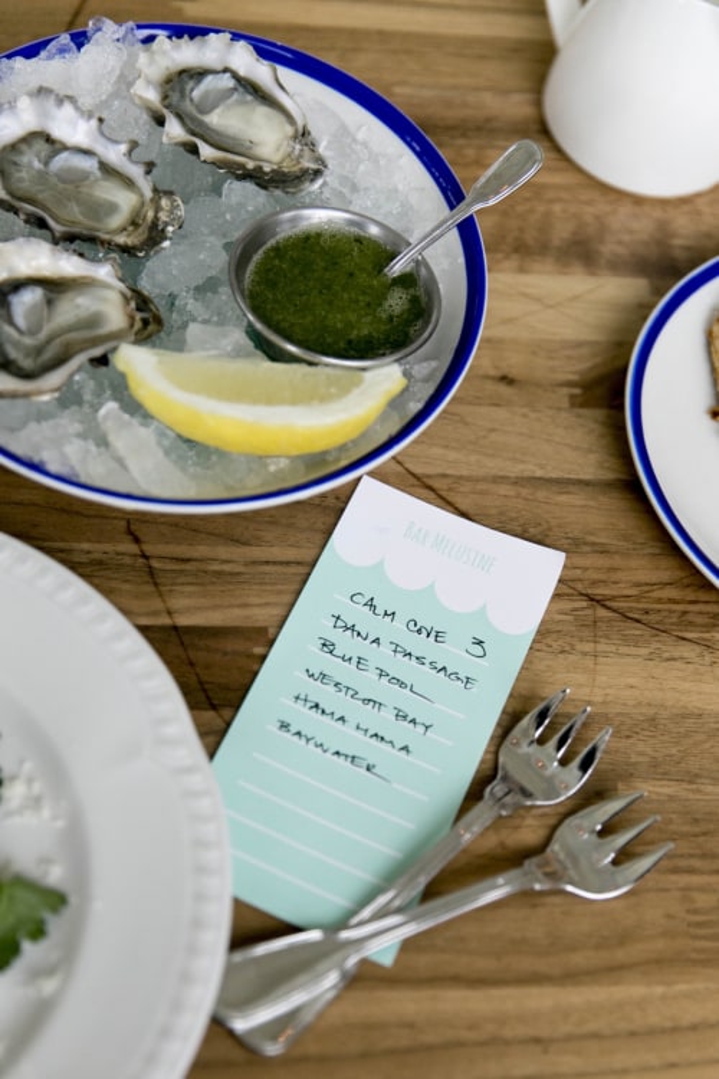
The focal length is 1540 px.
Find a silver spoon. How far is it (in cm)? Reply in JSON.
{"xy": [479, 196], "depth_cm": 48.3}
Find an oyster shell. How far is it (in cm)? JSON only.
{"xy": [227, 108], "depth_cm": 49.9}
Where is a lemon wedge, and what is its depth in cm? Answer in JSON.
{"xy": [256, 399], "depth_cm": 43.3}
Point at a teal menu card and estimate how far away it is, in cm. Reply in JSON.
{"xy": [377, 701], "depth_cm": 42.7}
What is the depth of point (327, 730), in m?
0.42
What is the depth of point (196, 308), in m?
0.46
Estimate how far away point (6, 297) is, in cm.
44.0
